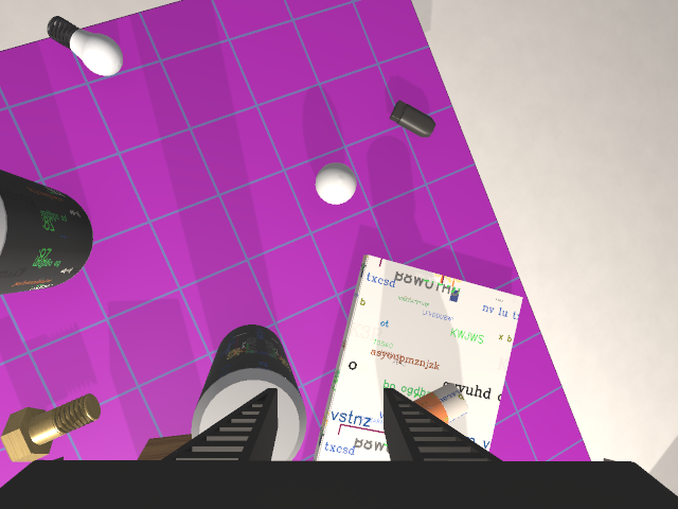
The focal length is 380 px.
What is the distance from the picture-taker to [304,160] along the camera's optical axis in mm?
315

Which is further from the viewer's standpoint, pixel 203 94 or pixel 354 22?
pixel 354 22

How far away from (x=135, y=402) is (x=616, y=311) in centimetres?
132.4

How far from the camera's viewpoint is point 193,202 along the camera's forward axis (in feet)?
0.964

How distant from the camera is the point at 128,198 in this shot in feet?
0.928

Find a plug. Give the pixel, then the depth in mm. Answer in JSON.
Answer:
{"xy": [412, 119], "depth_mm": 324}

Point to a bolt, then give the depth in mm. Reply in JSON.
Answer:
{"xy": [40, 428], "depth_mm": 245}

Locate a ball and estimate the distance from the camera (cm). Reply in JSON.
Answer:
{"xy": [336, 183], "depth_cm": 28.7}

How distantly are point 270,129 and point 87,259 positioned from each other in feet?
0.560

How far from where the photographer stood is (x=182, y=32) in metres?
0.294

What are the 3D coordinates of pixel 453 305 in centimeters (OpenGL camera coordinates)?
(9.8, -4.4, -33.1)

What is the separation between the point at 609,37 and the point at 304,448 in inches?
57.50

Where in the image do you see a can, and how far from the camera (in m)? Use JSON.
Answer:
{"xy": [247, 379], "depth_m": 0.172}

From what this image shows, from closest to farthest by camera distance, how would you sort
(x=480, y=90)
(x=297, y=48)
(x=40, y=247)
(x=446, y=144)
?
(x=40, y=247)
(x=297, y=48)
(x=446, y=144)
(x=480, y=90)

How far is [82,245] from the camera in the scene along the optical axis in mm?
256

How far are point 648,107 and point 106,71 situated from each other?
150.0cm

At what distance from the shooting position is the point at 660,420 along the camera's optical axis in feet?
3.935

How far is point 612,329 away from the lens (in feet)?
3.823

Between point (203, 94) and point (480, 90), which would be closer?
point (203, 94)

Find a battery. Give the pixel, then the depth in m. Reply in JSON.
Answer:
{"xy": [444, 403], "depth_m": 0.302}

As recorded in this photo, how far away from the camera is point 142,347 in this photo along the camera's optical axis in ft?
0.930

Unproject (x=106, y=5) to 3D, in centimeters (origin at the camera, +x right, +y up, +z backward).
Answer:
(-54.2, 57.8, -85.8)

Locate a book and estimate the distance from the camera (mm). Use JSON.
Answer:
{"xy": [415, 354], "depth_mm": 322}
